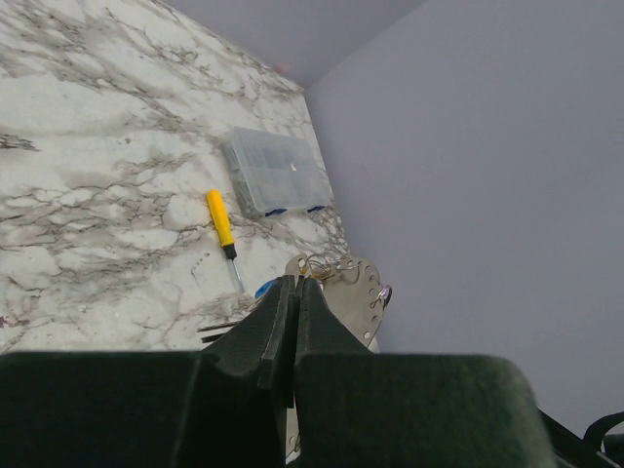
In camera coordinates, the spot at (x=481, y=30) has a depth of 70 cm.
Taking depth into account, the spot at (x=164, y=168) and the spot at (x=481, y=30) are 62 cm apart.
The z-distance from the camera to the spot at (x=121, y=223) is 41 cm.
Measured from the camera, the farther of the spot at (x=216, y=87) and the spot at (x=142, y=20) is the spot at (x=216, y=87).
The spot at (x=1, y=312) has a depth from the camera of 30 cm.
